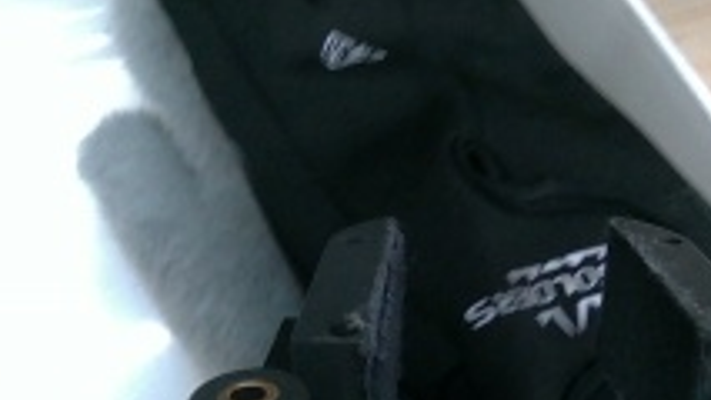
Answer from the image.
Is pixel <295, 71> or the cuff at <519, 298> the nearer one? the cuff at <519, 298>
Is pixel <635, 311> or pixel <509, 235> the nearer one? pixel <635, 311>
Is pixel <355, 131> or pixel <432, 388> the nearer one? pixel <432, 388>
